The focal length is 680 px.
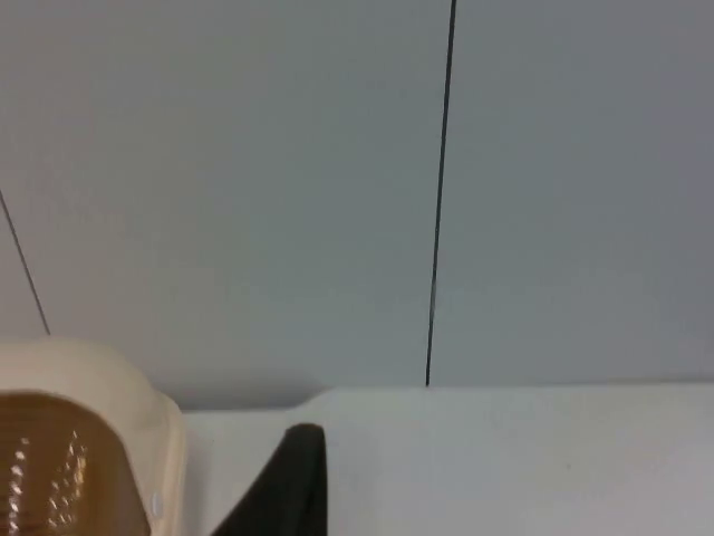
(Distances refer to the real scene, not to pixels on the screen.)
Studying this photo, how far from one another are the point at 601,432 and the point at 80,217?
1.809ft

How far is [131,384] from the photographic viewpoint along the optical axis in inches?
18.52

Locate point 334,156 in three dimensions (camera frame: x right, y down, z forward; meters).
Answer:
(-0.019, -0.113, 0.587)

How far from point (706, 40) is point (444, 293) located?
30.7 centimetres

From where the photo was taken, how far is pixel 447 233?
2.088ft

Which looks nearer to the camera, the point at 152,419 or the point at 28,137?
the point at 152,419

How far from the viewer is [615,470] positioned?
664 mm

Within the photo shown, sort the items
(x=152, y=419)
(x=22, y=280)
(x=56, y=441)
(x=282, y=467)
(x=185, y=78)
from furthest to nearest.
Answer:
(x=22, y=280), (x=185, y=78), (x=152, y=419), (x=56, y=441), (x=282, y=467)

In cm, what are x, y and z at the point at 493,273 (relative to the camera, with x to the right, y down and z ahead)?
(13.5, -1.4, 66.4)

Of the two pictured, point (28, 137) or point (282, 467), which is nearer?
point (282, 467)

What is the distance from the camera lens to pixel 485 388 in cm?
75.8

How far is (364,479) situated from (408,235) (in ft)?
0.79

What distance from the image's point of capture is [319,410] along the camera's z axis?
737 mm

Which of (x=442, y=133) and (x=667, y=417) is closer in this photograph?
(x=442, y=133)

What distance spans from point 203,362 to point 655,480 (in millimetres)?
465

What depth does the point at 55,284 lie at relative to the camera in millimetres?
667

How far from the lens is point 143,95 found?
0.55m

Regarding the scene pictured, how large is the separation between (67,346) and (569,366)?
514 millimetres

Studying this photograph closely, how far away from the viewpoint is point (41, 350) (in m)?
0.43

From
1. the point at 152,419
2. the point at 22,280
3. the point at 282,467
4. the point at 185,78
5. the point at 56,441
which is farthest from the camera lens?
the point at 22,280

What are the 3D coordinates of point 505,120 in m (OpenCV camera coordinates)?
(0.125, -0.140, 0.571)

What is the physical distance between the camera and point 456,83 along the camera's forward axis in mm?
551

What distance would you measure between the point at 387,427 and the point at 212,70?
1.283 ft
